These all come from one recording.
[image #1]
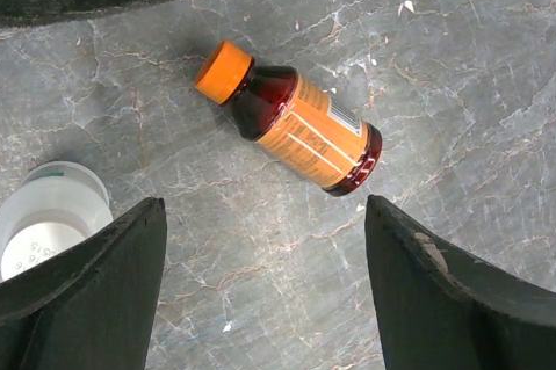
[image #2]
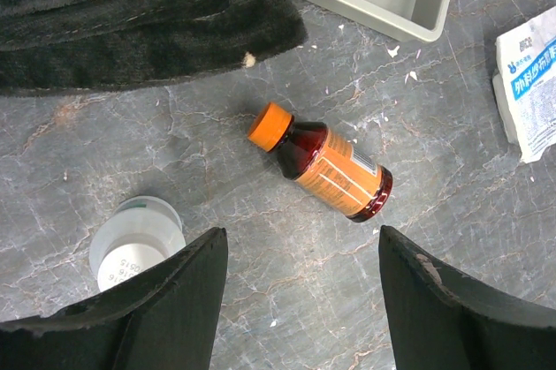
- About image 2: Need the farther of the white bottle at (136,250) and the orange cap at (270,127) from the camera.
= orange cap
